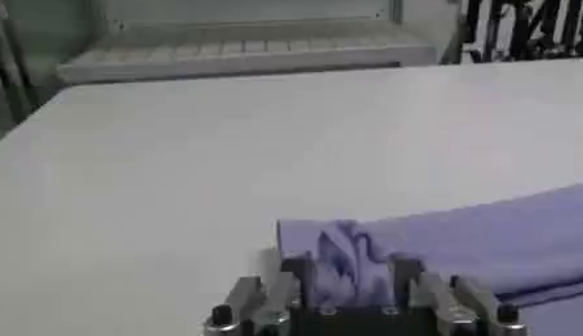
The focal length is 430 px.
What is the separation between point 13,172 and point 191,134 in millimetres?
173

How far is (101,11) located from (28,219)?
44.08 inches

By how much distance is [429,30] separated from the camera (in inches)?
53.88

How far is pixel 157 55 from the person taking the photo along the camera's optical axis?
108.9 cm

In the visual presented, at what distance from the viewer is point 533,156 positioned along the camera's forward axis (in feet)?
1.355

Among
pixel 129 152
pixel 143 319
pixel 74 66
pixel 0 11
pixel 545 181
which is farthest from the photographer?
pixel 74 66

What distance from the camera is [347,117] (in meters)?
0.523

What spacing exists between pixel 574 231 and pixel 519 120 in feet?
0.747

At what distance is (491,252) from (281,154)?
0.746ft

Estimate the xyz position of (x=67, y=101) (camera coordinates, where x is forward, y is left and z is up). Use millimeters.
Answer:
(619, 308, 92)

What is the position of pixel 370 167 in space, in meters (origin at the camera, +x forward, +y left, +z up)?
(0.412, -0.076, 0.001)

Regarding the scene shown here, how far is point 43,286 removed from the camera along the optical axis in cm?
29.4

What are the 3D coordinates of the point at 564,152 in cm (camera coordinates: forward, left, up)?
(41.5, -27.6, 1.5)

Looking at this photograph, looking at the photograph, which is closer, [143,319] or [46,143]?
[143,319]

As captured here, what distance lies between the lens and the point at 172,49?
1134 mm

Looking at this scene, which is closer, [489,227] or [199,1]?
[489,227]

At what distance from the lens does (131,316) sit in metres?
0.267

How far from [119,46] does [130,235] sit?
0.977 metres

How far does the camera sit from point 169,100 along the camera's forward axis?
0.602 m

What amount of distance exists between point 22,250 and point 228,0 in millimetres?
1145

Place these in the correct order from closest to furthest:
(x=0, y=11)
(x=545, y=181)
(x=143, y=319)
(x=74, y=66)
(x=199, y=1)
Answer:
(x=143, y=319), (x=545, y=181), (x=0, y=11), (x=74, y=66), (x=199, y=1)

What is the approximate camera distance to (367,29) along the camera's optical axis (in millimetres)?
1248

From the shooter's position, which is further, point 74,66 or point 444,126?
point 74,66
